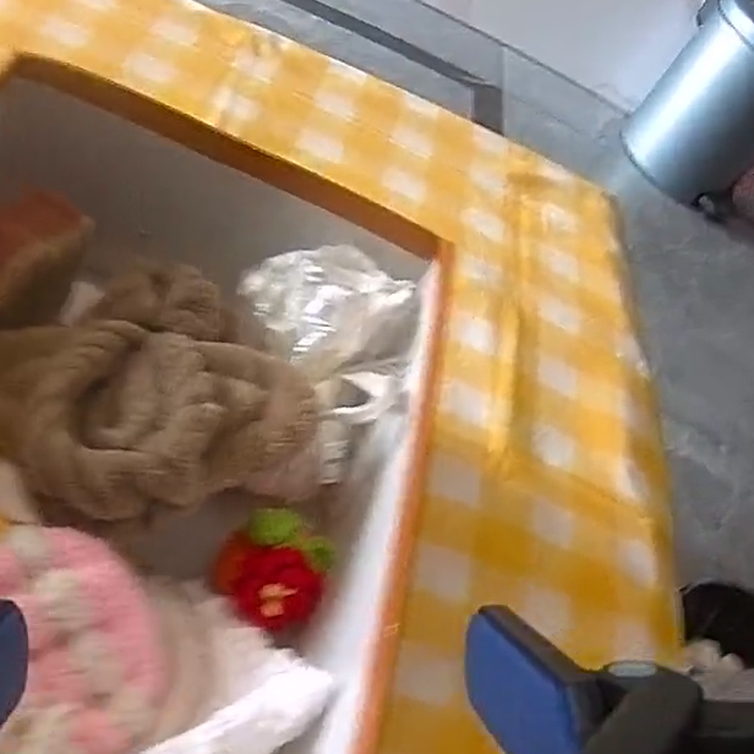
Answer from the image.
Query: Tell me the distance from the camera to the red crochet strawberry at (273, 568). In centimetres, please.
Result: 35.4
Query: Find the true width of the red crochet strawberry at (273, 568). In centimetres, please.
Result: 4.4
